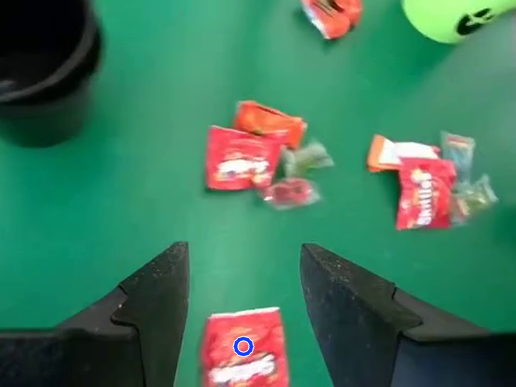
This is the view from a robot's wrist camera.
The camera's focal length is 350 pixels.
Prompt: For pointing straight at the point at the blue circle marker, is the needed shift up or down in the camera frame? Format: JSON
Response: {"estimate": "down"}

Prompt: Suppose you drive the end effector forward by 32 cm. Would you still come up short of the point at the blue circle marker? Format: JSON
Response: {"estimate": false}

